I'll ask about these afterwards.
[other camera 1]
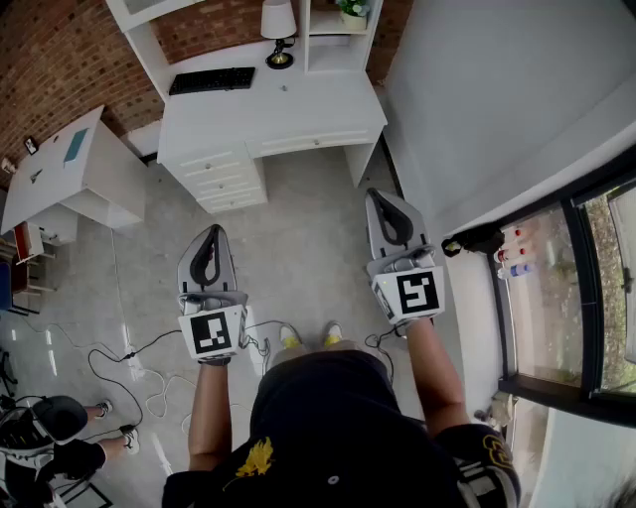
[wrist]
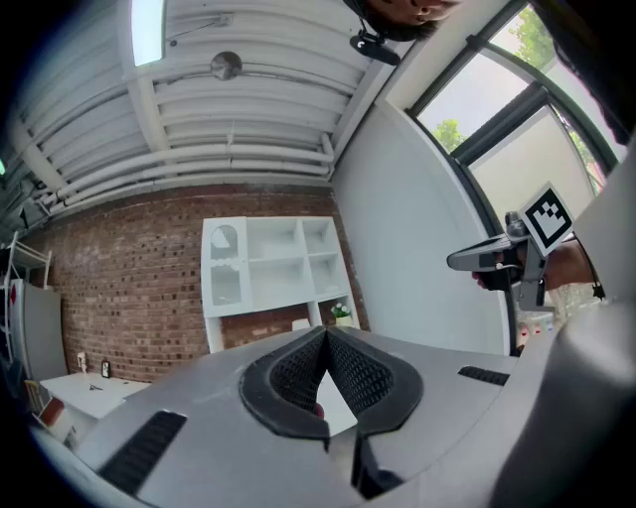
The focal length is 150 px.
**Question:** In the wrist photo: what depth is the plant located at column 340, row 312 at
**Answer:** 41.4 inches.

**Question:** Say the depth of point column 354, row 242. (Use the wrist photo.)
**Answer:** 61.3 inches.

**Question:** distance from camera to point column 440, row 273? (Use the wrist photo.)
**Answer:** 31.6 inches.

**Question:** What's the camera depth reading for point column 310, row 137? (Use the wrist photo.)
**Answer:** 56.8 inches.

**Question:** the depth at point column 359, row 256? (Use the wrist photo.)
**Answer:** 58.5 inches.

